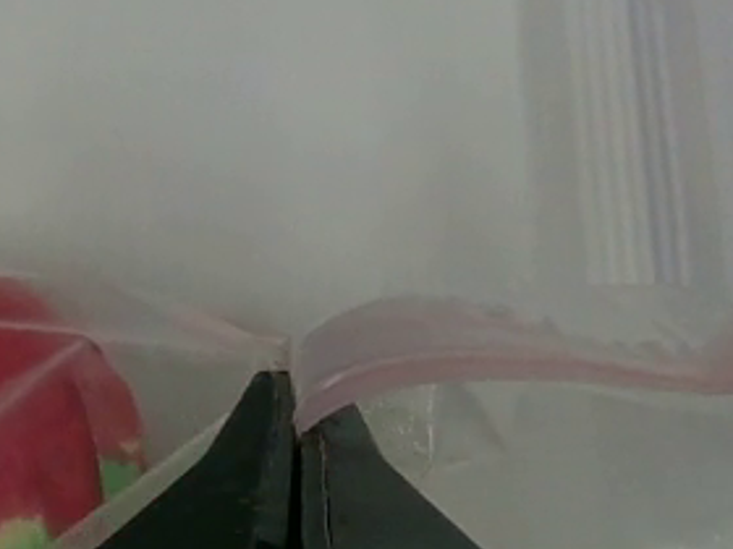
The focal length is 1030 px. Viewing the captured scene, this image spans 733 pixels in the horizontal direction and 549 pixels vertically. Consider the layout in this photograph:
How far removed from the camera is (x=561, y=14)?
1.387ft

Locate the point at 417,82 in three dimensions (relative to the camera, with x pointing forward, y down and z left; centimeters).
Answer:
(39.9, -7.5, -1.9)

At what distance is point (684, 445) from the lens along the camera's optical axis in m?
0.389

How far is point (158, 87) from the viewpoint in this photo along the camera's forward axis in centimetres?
37.2

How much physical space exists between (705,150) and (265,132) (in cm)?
17.9

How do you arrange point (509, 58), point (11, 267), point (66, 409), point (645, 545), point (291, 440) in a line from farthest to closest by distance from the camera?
point (509, 58) → point (645, 545) → point (11, 267) → point (66, 409) → point (291, 440)

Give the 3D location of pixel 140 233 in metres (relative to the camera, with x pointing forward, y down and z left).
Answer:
(0.357, -0.014, 0.080)

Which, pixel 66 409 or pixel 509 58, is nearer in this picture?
pixel 66 409

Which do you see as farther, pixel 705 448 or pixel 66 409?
pixel 705 448

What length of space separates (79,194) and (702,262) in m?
0.239

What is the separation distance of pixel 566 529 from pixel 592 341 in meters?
0.070

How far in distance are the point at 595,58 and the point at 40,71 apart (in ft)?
0.719

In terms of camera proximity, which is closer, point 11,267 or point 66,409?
point 66,409

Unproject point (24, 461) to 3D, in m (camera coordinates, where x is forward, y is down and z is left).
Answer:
(0.304, 0.057, 0.104)

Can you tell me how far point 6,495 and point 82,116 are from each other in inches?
5.47

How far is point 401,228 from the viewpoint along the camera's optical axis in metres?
0.382

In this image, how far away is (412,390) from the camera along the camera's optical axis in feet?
1.203

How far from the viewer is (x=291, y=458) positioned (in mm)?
109

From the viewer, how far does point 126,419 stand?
332mm

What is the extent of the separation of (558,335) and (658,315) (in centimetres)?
4.2

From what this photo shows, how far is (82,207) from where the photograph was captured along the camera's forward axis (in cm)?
35.4

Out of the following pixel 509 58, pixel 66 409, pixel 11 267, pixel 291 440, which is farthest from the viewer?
pixel 509 58

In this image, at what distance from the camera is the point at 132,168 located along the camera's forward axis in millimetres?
362
